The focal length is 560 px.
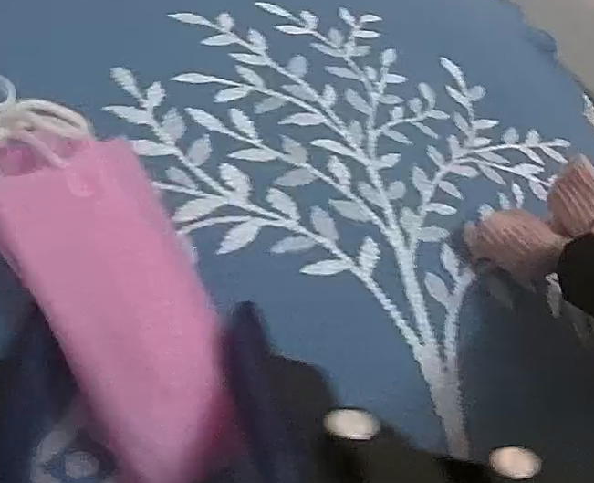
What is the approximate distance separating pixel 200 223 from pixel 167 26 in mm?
89

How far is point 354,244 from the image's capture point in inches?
6.25

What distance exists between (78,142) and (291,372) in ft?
0.23

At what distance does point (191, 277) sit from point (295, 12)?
5.80 inches

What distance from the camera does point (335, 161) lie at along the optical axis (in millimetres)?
176

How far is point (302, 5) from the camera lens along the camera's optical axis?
22.5cm

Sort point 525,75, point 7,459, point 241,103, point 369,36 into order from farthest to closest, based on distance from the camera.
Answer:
point 525,75 → point 369,36 → point 241,103 → point 7,459

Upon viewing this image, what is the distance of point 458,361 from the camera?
0.483 ft

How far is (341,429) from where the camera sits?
0.08 meters

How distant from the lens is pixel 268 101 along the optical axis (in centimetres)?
18.4

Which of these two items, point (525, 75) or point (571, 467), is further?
point (525, 75)

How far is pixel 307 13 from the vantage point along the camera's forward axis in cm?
22.2

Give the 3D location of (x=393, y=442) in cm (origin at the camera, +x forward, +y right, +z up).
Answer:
(8.1, 1.6, -3.0)

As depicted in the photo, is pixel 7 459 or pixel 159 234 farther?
pixel 159 234

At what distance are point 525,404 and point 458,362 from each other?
0.082 ft

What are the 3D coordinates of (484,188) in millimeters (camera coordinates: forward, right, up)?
(192, 68, 17)

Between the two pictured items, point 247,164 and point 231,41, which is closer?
point 247,164

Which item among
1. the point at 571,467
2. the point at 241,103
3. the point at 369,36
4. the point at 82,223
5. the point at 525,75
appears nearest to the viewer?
the point at 82,223

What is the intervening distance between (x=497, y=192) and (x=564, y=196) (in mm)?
48

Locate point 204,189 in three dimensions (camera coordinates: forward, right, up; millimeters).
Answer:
(155, -26, 15)

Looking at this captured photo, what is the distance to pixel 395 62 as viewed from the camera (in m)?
0.22

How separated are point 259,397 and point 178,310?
27 millimetres

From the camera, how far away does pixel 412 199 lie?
0.18 meters
